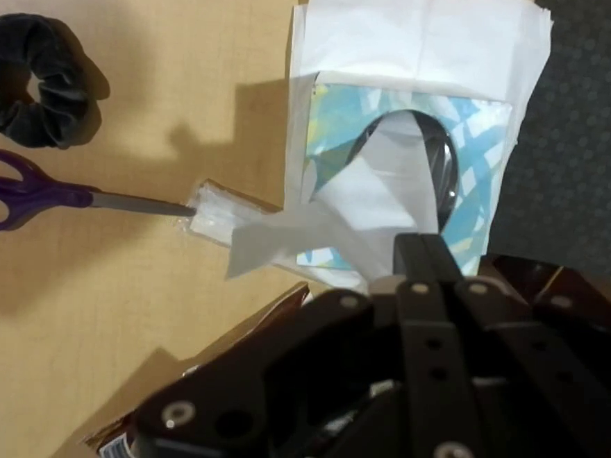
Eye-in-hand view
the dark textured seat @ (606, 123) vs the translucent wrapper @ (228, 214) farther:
dark textured seat
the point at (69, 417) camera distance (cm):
52.3
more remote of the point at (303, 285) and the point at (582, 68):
point at (582, 68)
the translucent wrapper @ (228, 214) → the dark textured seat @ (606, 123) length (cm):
56.2
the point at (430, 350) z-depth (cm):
9.6
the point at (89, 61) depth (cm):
40.3
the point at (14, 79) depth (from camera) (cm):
40.5
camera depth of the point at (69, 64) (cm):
38.9
